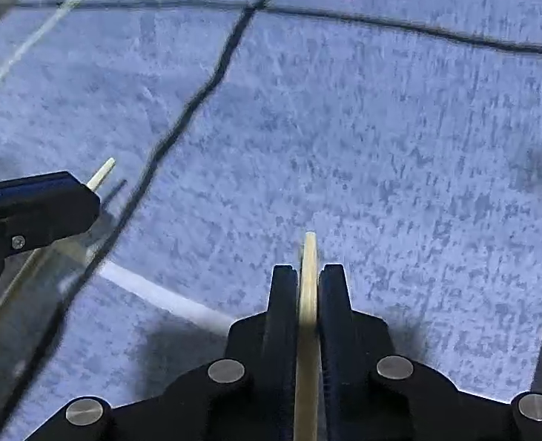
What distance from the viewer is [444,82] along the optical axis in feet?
0.587

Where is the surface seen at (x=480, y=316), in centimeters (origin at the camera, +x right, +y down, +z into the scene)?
(6.4, 3.1, 13.0)

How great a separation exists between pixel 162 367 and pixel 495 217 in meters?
0.123

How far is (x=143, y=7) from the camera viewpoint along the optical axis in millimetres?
258

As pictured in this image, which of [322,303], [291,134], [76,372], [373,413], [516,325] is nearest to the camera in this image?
[373,413]

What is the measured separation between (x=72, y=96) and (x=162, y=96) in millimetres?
59

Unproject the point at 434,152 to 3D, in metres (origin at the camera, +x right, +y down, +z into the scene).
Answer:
(0.062, -0.025, 0.163)

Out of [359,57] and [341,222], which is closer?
[341,222]

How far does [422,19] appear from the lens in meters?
0.201

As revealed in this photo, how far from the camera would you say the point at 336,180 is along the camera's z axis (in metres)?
0.166

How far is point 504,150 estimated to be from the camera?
15.6cm

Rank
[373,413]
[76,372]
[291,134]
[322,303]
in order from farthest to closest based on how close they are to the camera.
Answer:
1. [291,134]
2. [76,372]
3. [322,303]
4. [373,413]

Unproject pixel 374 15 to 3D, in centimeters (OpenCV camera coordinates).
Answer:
(5.2, -10.3, 21.0)

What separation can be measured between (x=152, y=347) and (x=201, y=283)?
29 millimetres

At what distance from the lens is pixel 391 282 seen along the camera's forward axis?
5.62 inches

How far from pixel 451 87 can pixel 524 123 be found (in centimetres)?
3.6

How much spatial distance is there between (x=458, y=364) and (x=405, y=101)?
0.108 metres

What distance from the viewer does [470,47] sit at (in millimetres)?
185

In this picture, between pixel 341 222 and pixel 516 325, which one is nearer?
pixel 516 325

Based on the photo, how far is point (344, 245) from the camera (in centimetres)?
15.3

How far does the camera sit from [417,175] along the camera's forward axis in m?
0.160

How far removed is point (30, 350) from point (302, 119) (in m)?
0.145
